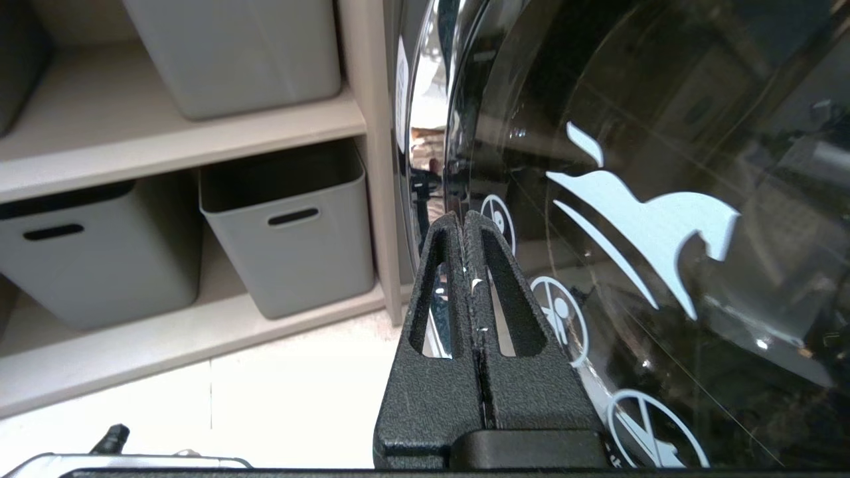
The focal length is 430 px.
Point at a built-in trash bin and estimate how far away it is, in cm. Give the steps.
Pixel: (284, 210)
Opposite edges: (223, 245), (368, 216)
Apparent size = √((368 − 223)² + (245 − 216)²) = 148 px
True size ≈ 24.1 cm
Depth = focal length × true size / apparent size = 430 × 24.1 / 148 = 70.0 cm
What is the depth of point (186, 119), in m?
0.617
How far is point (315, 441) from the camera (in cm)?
74.2
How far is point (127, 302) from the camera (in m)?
0.815
